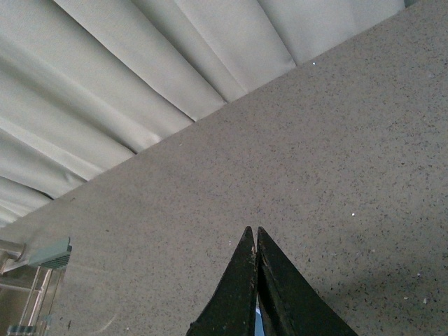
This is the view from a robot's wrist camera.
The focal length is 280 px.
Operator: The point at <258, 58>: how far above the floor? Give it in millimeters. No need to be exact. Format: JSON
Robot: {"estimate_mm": 52}
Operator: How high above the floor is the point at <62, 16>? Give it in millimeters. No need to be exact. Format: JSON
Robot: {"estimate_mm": 273}
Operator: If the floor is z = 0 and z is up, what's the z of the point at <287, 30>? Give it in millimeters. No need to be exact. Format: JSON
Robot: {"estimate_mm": 52}
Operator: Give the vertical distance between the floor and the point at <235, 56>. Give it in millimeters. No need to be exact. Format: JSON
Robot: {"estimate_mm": 78}
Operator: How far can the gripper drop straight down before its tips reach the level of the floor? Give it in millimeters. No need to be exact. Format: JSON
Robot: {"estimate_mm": 225}
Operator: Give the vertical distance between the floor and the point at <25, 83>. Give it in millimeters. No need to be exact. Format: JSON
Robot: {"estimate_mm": 247}
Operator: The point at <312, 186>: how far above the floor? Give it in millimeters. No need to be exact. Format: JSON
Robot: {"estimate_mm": 0}
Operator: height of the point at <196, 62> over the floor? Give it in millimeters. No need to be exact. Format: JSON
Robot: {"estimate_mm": 95}
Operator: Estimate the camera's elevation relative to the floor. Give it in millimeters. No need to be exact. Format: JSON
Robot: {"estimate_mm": 308}
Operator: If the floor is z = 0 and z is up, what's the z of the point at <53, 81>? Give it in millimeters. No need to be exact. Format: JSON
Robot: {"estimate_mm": 217}
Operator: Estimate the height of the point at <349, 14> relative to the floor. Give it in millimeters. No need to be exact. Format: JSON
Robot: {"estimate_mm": 35}
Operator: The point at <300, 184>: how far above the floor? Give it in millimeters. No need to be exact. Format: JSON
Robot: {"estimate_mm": 0}
